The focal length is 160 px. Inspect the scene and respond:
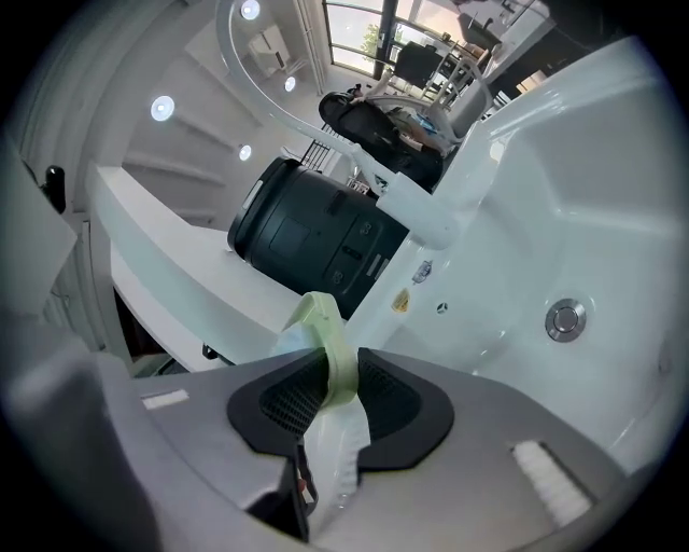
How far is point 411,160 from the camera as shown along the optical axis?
81.9 cm

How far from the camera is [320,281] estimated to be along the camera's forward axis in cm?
64.5

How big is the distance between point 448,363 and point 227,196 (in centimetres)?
622.2

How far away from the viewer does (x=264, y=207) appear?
613 millimetres

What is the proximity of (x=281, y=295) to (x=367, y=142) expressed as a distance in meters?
0.95

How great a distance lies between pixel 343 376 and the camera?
0.10 meters

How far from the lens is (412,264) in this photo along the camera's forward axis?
0.848 ft

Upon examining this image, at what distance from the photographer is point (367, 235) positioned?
645 mm

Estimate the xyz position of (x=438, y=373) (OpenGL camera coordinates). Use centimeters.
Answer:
(4.7, -5.1, -6.7)

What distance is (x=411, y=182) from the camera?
6.98 inches

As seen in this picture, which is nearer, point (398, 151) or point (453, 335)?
point (453, 335)

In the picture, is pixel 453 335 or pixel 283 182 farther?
pixel 283 182

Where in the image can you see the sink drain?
[565,318]

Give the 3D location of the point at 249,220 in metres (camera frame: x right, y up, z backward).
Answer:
(-0.389, 0.207, -0.593)

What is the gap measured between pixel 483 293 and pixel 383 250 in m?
0.49

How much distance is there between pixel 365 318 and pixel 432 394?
245 mm

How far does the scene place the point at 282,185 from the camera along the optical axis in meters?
0.62
